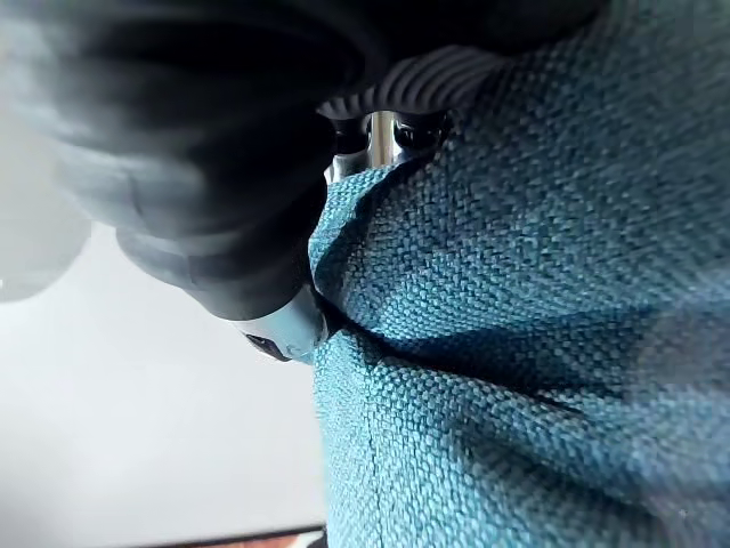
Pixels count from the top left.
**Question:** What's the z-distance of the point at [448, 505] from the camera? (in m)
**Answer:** 0.072

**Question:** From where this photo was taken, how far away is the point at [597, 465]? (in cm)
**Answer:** 6.8

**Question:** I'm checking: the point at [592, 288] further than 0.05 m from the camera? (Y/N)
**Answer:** Y.

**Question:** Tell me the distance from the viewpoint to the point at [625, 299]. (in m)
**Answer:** 0.066

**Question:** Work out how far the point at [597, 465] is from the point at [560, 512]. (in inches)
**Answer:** 0.5

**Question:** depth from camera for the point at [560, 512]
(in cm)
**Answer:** 6.5

